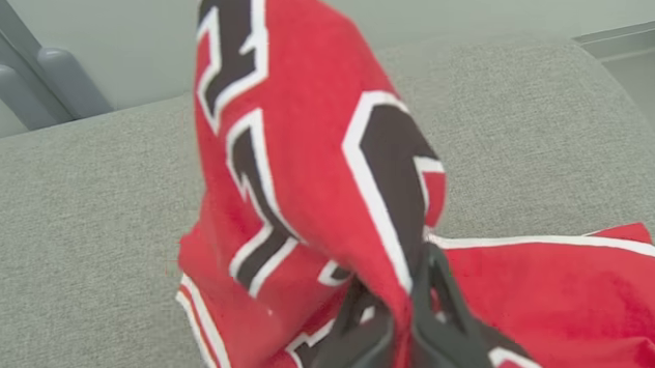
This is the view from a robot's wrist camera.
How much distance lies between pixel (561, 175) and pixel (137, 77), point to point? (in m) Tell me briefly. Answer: Estimated: 0.581 metres.
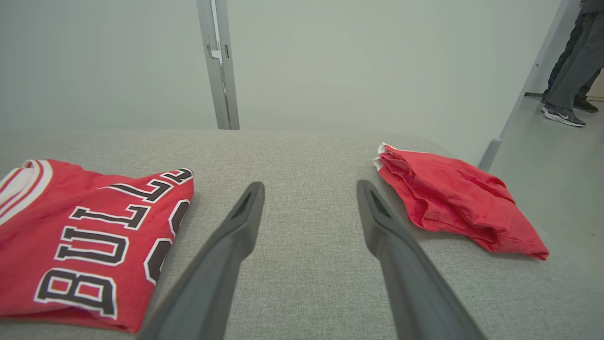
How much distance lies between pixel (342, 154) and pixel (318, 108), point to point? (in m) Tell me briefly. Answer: Estimated: 0.414 metres.
